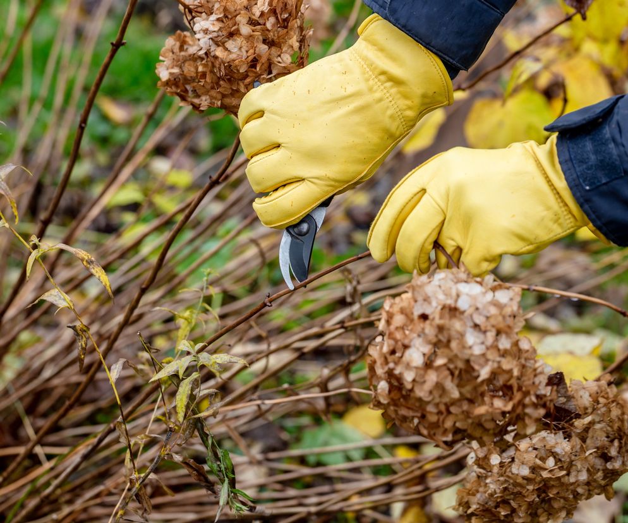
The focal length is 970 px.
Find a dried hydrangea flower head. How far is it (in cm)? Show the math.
Position in the image: (457, 360)
Opposite edges: (386, 300), (536, 429)
Span in pixels = √((536 - 386)² + (429 - 300)²) = 198 px
Physical span ≈ 15.7 cm
Distance = focal length · physical span / span in pixels = 970 · 15.7 / 198 = 76.9 cm
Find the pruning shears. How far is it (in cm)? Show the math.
Position in the image: (300, 241)
Opposite edges: (260, 84), (292, 288)
Span in pixels = √((292 - 260)² + (288 - 84)²) = 206 px
Physical span ≈ 20.0 cm
Distance = focal length · physical span / span in pixels = 970 · 20.0 / 206 = 94.2 cm
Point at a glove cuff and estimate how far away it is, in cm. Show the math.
Position in the image: (402, 70)
Opposite edges: (362, 23), (435, 108)
Span in pixels = √((435 - 362)² + (108 - 23)²) = 112 px
Physical span ≈ 10.8 cm
Distance = focal length · physical span / span in pixels = 970 · 10.8 / 112 = 93.5 cm
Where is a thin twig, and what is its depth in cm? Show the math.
Position in the image: (514, 54)
Opposite edges: (460, 90), (576, 13)
Span in pixels = √((576 - 460)² + (90 - 13)²) = 139 px
Physical span ≈ 15.5 cm
Distance = focal length · physical span / span in pixels = 970 · 15.5 / 139 = 108.2 cm
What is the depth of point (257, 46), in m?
0.890
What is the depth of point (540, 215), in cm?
90.8
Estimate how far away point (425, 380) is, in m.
0.764
